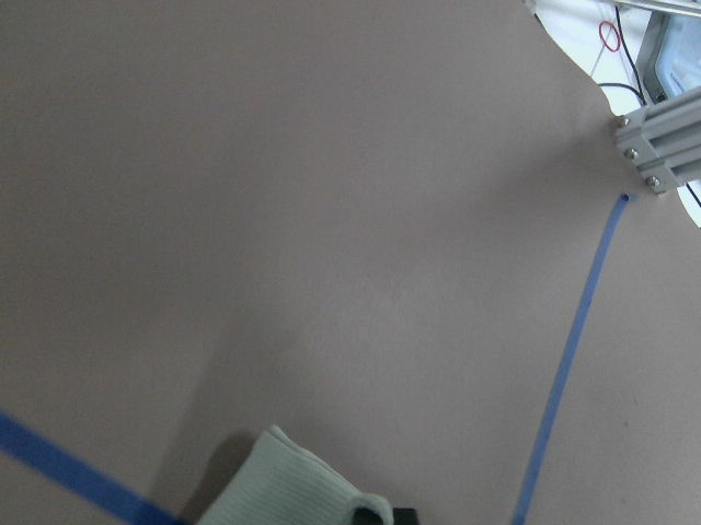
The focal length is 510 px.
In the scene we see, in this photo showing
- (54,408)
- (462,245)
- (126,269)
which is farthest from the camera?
(462,245)

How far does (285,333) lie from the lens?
0.799ft

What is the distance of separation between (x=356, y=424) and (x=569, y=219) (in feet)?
0.742

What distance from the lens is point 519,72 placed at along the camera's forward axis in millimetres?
372

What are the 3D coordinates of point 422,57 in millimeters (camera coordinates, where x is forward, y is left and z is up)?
(324, -45, 133)

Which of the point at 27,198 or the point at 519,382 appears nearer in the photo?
the point at 27,198

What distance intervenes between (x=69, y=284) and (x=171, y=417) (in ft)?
0.221

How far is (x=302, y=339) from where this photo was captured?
0.811 ft

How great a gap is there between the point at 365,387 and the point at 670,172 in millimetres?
315

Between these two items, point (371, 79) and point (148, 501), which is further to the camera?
point (371, 79)

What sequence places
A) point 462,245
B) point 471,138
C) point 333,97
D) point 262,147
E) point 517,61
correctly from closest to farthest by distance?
point 262,147 < point 333,97 < point 462,245 < point 471,138 < point 517,61

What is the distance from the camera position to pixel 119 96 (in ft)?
0.738

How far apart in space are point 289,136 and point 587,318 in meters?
0.246

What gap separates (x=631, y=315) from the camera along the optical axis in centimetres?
39.0

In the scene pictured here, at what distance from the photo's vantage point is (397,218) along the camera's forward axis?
29.2cm

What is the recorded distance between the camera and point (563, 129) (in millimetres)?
387

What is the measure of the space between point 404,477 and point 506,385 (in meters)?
0.091

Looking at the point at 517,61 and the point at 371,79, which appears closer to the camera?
the point at 371,79

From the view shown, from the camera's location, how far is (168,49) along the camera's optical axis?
0.788 ft

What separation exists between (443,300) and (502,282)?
0.169 ft

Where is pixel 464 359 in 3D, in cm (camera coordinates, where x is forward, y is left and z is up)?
(29.8, -6.7, -5.5)

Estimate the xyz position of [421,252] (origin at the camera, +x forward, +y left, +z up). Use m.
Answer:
(0.296, -0.041, 0.008)

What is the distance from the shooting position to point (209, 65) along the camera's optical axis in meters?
0.249
